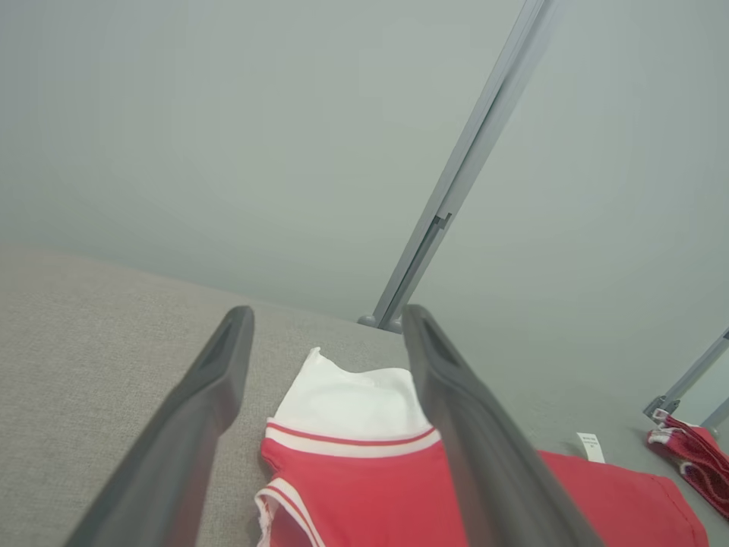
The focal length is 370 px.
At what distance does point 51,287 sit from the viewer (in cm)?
32.6

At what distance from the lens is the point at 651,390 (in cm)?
112.1

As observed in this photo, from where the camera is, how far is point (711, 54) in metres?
0.718

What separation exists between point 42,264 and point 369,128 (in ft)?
1.671

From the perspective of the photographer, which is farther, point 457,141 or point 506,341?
point 506,341

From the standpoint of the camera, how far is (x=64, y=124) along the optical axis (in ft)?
1.733

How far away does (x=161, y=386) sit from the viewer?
0.272 m

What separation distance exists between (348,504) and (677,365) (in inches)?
48.09

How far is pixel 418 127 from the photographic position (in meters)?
0.667

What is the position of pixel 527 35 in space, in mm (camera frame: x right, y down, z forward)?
(279, -409, 650)

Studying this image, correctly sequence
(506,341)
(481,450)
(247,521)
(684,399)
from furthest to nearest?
(684,399) > (506,341) > (247,521) > (481,450)

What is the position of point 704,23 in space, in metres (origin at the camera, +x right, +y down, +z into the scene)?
(0.624, -0.459, 0.688)

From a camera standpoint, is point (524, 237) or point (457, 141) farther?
point (524, 237)

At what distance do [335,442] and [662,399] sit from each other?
48.88 inches

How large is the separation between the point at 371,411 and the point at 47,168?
0.632 metres

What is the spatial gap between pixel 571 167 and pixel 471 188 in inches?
8.21

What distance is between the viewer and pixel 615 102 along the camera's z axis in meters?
0.731

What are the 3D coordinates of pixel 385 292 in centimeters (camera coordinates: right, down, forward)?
(4.2, 4.3, 81.5)

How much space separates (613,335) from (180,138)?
1.086 metres

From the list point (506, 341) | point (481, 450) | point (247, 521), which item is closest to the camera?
point (481, 450)

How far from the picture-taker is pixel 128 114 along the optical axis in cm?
54.5

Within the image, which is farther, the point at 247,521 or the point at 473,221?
the point at 473,221

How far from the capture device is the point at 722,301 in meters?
1.013
